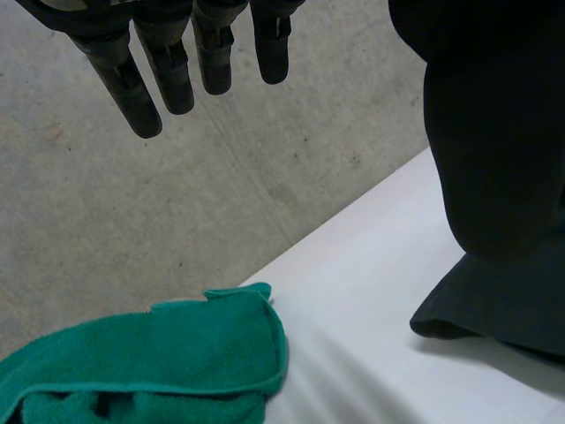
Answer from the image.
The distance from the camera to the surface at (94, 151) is 59.9 cm.
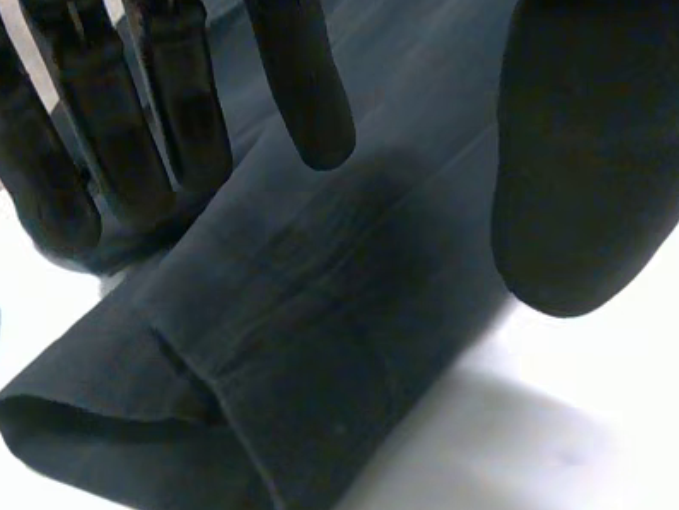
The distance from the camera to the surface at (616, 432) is 14.8 cm.
